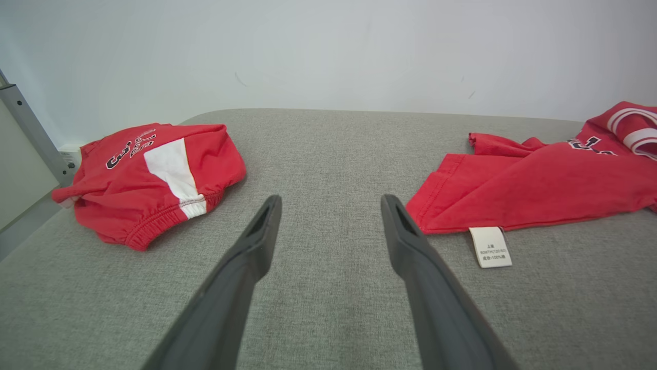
1. Of the spot at [78, 348] and the spot at [592, 44], which has the smaller depth? Tell me briefly.
The spot at [78, 348] is closer to the camera.
2. How do the spot at [284, 74] and the spot at [109, 173] compare, which is closer to the camera? Tell me briefly.
The spot at [109, 173] is closer to the camera.
3. For my depth test, please say which of the spot at [285, 136] and the spot at [529, 70] is the farther object. Tell me briefly.
The spot at [529, 70] is the more distant one.
4. Please compute the straight-line distance between the spot at [592, 44] and the spot at [109, 173]. Report lengths in inches. Tell me briefly.
Approximately 35.5 inches.
5. i need the depth for the spot at [532, 73]
Report lengths in inches. Tell me briefly.
About 21.9 inches from the camera.
6. Measure the spot at [532, 73] to the spot at [284, 74], straight line. Report lengths in inches. Tell me briefly.
I'd say 22.8 inches.
